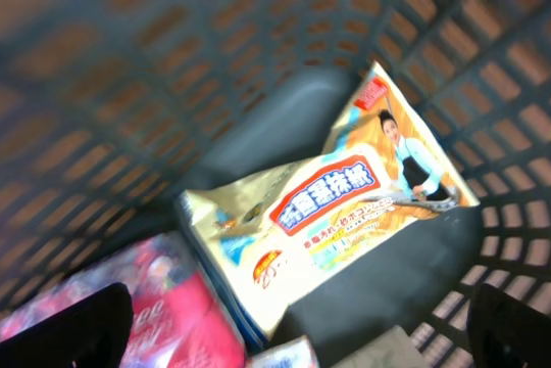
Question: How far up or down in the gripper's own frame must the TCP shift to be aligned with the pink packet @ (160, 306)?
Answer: You'd move 102 millimeters down.

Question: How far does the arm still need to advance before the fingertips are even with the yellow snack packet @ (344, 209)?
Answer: Close to 148 millimeters.

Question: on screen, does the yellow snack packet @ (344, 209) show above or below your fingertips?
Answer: In the picture, the yellow snack packet @ (344, 209) is above the fingertips.

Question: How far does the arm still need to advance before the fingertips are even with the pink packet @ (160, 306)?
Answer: Close to 96 millimeters.

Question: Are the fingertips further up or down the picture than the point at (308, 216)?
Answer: The fingertips are further down in the picture.

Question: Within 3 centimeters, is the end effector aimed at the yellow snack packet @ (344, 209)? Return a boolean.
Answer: False

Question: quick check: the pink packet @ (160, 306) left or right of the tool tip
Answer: Left, judging by the image.

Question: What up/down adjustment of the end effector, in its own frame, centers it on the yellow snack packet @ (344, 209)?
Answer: Go 55 millimeters down.

